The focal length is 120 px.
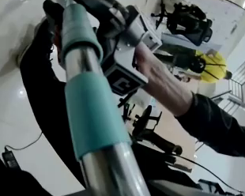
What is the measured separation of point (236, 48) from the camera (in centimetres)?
279.1

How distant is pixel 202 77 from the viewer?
1.728 metres

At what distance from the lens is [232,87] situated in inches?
133.23

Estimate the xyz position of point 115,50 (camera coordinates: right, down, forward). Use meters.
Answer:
(-0.010, -0.070, 0.177)

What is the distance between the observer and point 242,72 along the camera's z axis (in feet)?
10.731

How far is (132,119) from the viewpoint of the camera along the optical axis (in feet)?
6.539

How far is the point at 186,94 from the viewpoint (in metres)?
0.245

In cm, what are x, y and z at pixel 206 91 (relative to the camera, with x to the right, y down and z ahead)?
(278.3, -31.8, 347.9)

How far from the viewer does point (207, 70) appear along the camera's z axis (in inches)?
64.00

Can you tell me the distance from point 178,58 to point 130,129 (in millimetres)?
1384

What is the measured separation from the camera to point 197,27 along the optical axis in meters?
1.728

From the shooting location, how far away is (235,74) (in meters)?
3.455

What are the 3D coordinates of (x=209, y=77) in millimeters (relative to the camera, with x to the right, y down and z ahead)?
(1385, -392, 1669)

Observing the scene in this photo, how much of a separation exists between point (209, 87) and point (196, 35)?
246.6 cm
